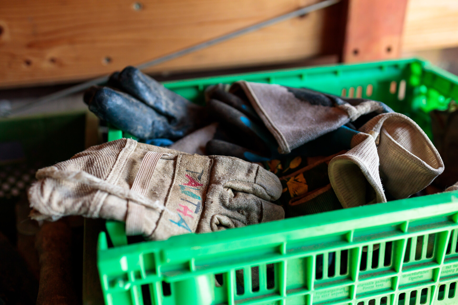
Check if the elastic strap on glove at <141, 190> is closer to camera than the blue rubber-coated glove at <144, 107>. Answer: yes
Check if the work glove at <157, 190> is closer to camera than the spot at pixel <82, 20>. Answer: yes
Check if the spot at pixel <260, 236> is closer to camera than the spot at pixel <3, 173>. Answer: yes
